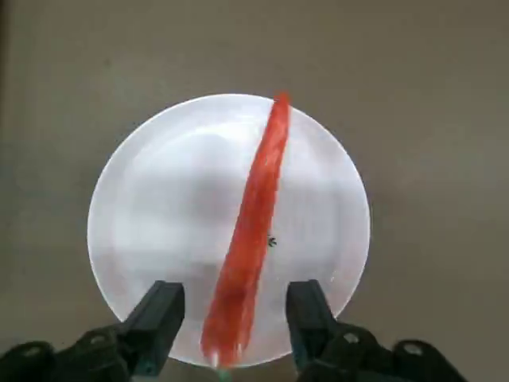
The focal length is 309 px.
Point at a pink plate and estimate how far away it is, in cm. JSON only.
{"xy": [158, 208], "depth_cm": 20.4}
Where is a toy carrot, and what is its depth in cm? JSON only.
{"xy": [255, 232], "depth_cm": 20.4}
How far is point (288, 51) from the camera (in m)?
0.207
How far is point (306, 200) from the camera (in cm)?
21.8
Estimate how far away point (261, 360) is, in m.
0.218
